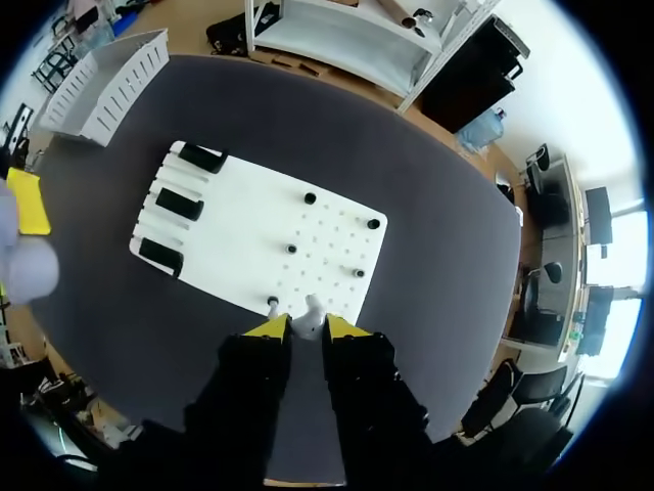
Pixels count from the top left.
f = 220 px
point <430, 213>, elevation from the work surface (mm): 0
